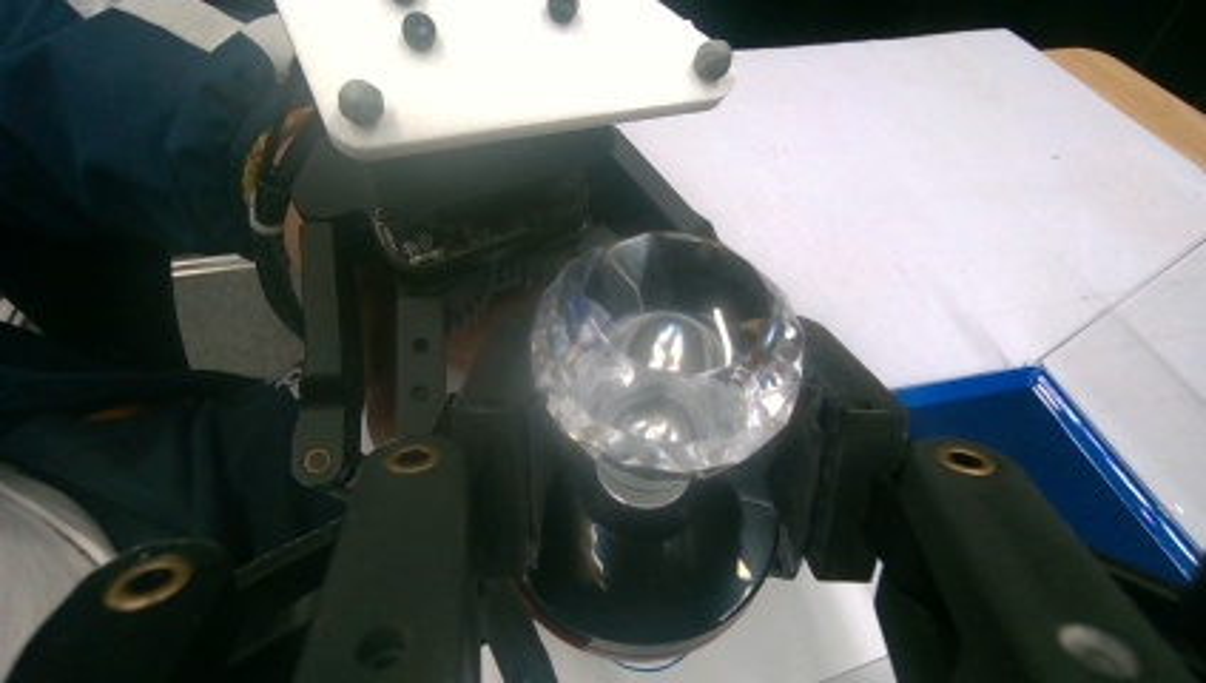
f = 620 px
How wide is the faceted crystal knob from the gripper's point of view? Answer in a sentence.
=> That'd be about 3.3 centimeters.
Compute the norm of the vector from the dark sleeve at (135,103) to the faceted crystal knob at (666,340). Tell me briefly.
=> Looks like 23.3 centimeters.
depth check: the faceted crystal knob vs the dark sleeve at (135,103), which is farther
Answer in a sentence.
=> The dark sleeve sits farther back.
